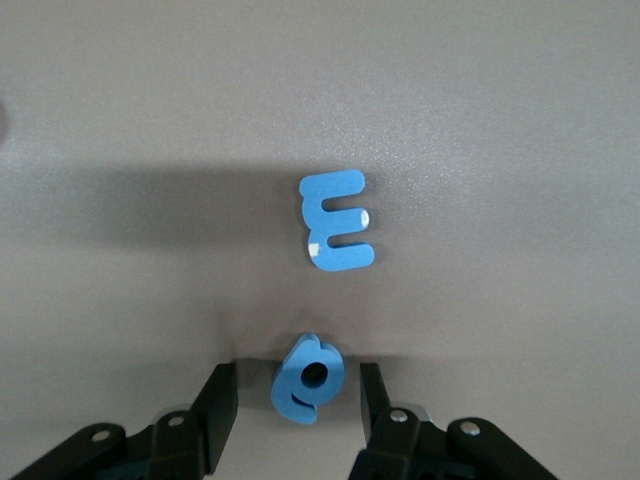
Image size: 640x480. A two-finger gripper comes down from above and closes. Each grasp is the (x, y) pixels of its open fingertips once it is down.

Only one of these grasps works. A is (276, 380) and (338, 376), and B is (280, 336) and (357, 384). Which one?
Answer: B

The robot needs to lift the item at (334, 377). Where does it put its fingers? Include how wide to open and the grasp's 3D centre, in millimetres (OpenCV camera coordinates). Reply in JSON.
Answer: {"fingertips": [[258, 347], [355, 407]], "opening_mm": 47, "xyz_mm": [-6, 55, 155]}

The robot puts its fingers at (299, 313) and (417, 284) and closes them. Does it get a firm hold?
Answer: No

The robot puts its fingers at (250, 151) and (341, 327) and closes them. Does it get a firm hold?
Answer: No

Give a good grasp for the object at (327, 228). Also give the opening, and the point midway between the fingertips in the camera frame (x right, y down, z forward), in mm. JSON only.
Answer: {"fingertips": [[285, 132], [381, 305]], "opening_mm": 76, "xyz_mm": [5, -8, 147]}

